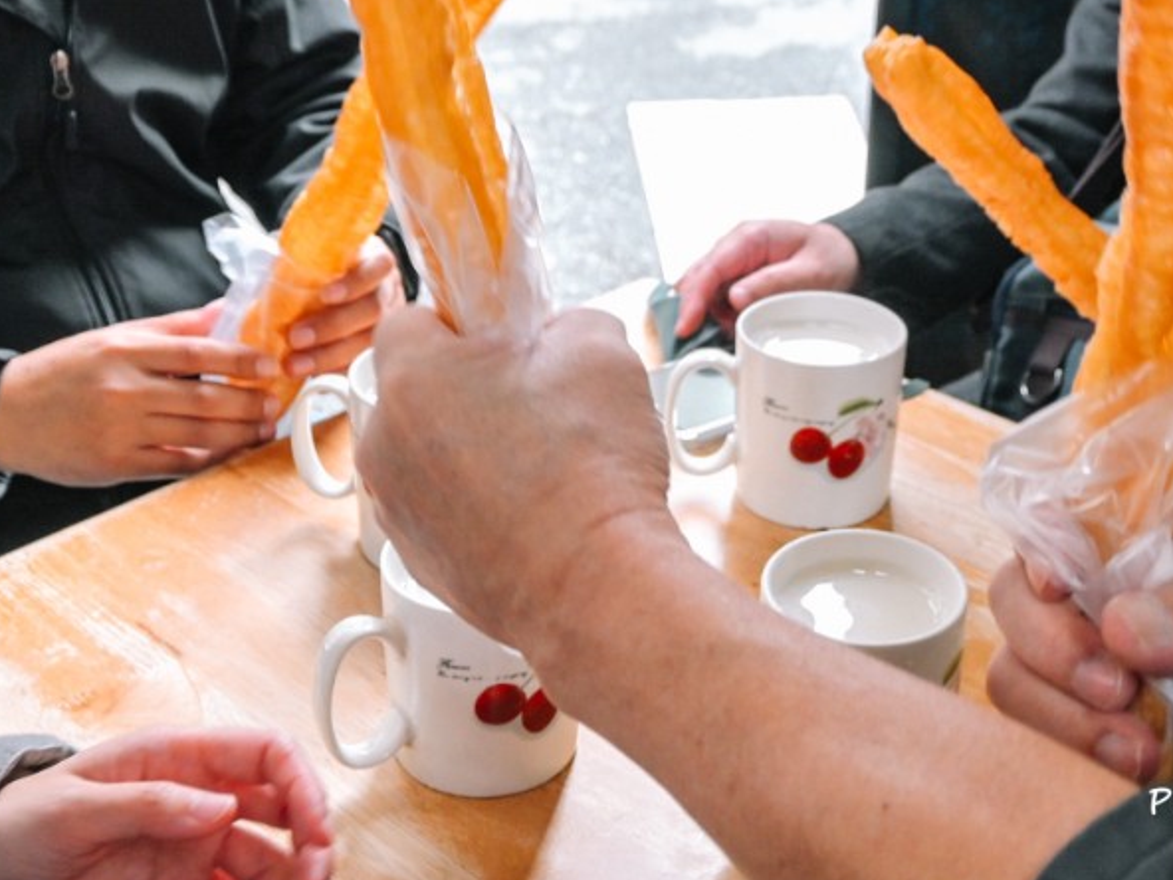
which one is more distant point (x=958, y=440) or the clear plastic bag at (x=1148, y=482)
Point (x=958, y=440).

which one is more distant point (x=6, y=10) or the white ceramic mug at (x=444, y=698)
Point (x=6, y=10).

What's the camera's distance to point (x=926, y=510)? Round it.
129 centimeters.

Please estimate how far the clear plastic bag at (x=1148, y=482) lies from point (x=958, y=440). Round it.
40 centimeters.

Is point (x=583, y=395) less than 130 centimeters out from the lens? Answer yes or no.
Yes.

